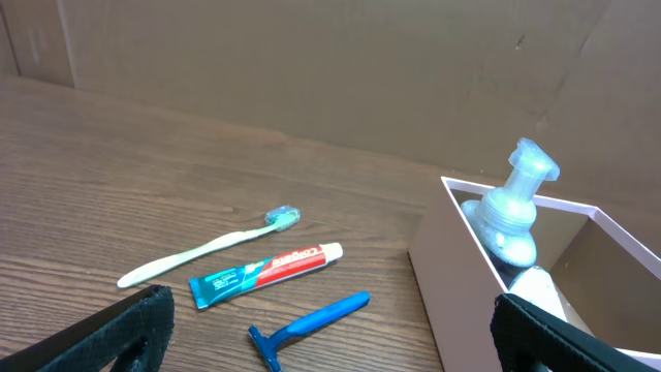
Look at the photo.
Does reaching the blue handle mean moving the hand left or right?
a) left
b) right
b) right
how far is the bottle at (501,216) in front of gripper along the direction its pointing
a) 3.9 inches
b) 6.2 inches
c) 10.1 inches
b) 6.2 inches
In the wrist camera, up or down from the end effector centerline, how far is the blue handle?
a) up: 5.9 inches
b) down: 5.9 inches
b) down: 5.9 inches
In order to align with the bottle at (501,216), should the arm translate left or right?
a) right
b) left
a) right
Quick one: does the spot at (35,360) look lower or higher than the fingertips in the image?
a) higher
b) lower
b) lower
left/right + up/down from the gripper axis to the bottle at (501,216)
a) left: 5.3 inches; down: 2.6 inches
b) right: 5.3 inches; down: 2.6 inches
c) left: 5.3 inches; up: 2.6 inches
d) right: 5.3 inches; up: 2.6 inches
b) right: 5.3 inches; down: 2.6 inches
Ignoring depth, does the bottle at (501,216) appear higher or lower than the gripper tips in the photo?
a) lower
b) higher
b) higher
